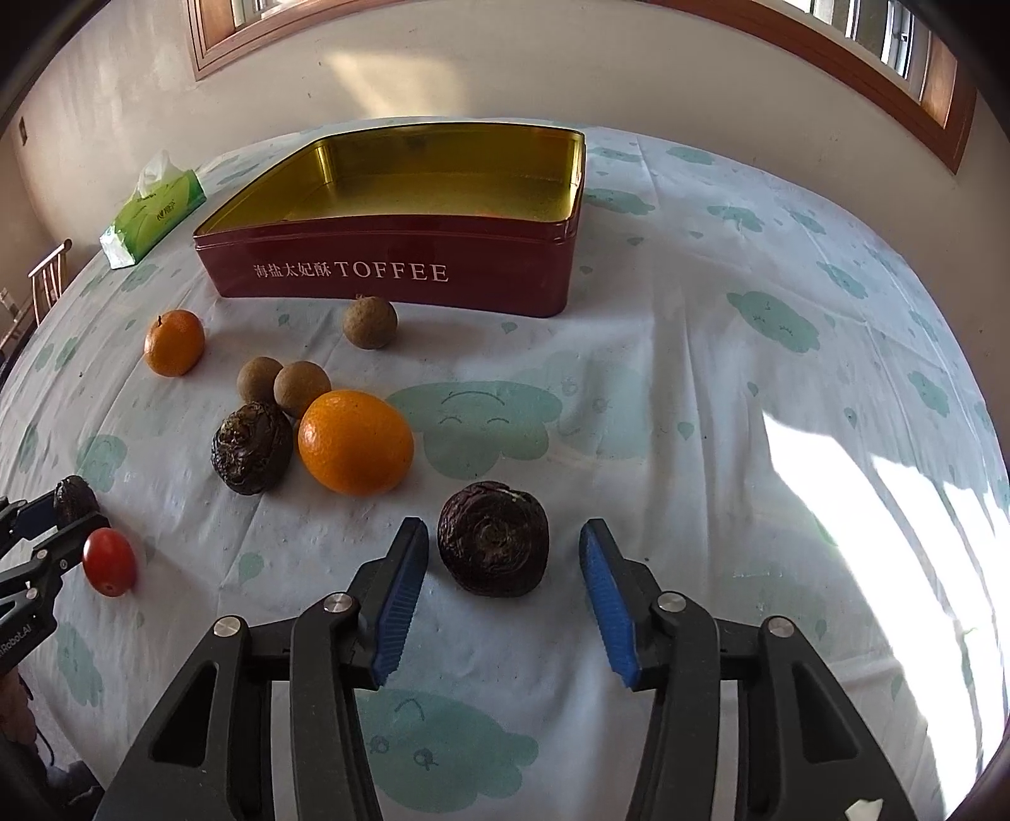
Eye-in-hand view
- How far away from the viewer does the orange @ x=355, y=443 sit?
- The camera is 0.114 meters from the orange @ x=355, y=443.
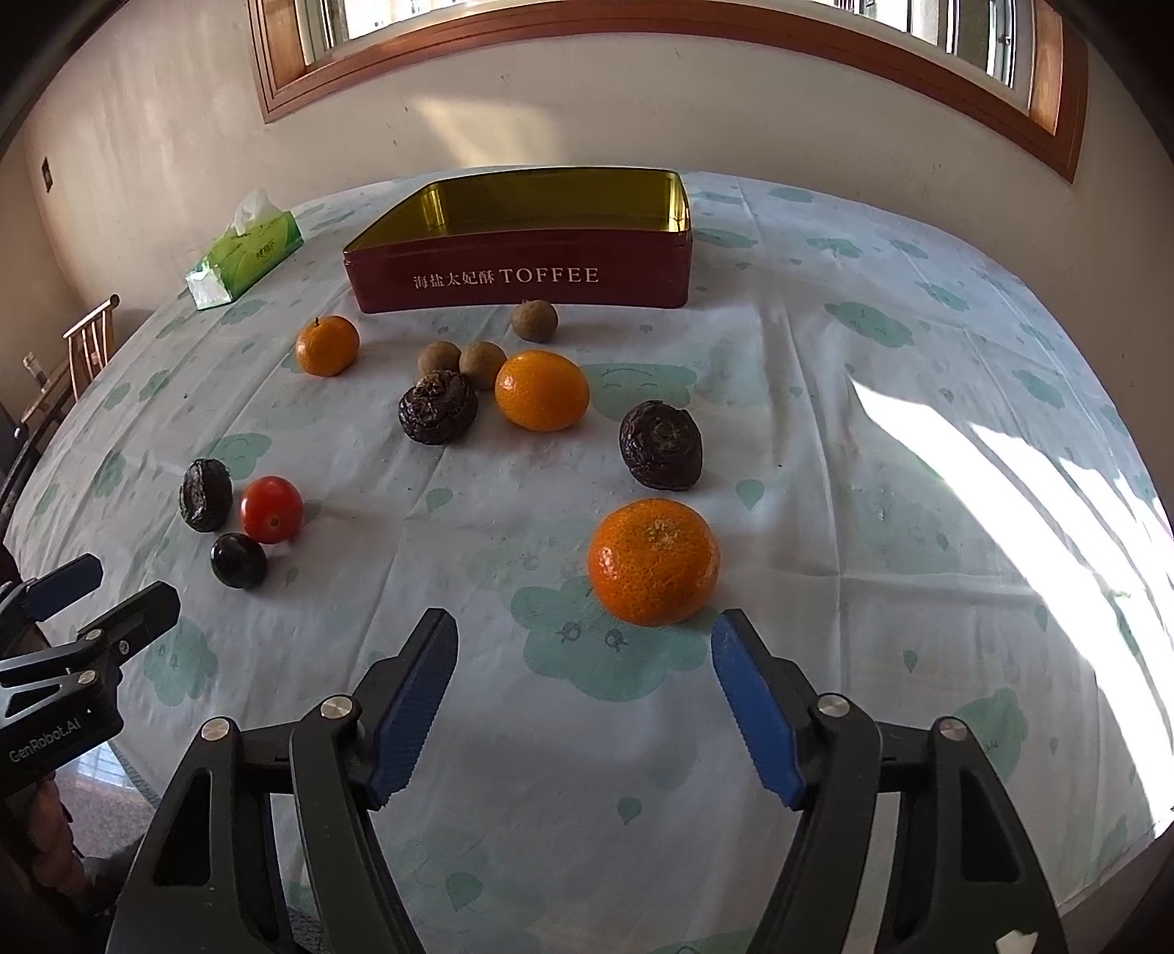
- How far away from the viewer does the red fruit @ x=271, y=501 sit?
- The camera is 0.156 meters from the red fruit @ x=271, y=501.
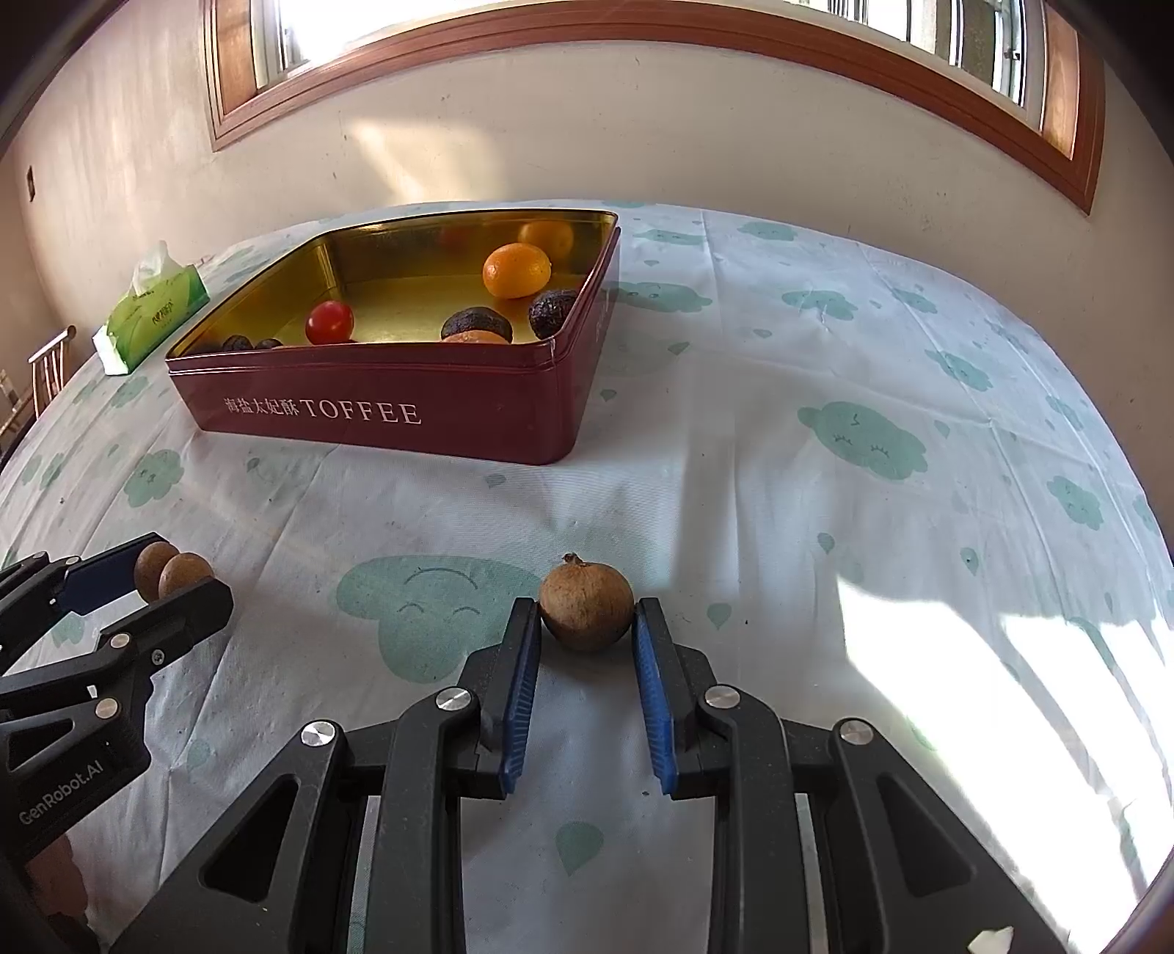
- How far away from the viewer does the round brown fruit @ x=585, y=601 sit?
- The camera is 0.109 meters from the round brown fruit @ x=585, y=601.
